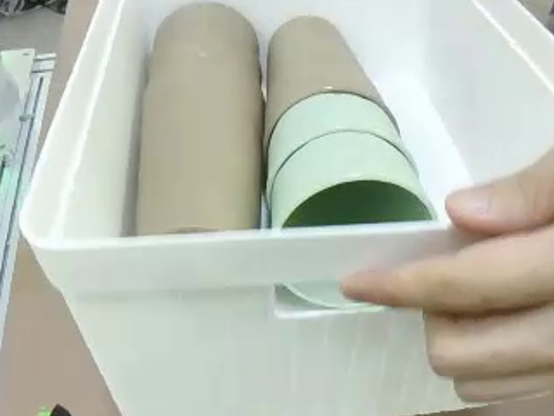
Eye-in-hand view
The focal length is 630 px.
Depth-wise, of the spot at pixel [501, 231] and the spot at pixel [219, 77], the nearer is the spot at pixel [501, 231].
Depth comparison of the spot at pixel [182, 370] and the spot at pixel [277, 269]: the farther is the spot at pixel [182, 370].
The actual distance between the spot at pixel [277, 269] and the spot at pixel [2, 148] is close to 0.719 meters.
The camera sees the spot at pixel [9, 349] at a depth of 0.494 meters.
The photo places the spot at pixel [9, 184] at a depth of 0.776 meters.
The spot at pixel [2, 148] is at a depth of 0.807 meters.
